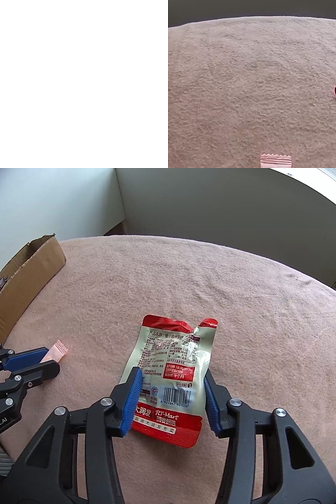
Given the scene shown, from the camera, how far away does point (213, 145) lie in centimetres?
13.8

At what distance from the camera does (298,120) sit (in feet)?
0.502

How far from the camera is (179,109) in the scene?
0.531ft

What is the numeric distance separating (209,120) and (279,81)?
76 millimetres

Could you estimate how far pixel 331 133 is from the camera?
0.145m

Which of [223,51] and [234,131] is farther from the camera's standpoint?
[223,51]

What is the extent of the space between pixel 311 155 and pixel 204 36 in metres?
0.200

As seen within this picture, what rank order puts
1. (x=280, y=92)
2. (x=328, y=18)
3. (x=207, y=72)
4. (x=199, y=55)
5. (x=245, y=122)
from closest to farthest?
(x=245, y=122) < (x=280, y=92) < (x=207, y=72) < (x=199, y=55) < (x=328, y=18)

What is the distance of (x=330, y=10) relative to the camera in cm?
75.2

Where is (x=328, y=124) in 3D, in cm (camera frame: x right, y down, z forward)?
(6.5, 3.3, 15.0)

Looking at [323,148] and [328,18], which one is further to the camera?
[328,18]

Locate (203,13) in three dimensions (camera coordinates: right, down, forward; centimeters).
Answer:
(-18.9, -28.2, 69.8)

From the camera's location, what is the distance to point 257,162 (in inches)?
5.03

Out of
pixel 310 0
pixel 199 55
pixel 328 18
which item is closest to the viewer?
pixel 199 55

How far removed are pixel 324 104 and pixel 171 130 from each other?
13.6 centimetres

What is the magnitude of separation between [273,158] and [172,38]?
0.213m

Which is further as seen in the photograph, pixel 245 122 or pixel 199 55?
pixel 199 55

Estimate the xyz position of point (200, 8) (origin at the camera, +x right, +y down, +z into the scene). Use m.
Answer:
(-0.198, -0.297, 0.682)

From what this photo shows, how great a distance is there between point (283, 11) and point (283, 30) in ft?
1.773

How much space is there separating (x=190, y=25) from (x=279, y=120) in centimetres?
20.7

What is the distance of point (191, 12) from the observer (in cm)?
68.7

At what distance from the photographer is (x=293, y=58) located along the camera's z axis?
0.699ft

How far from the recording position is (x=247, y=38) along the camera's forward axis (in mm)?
241
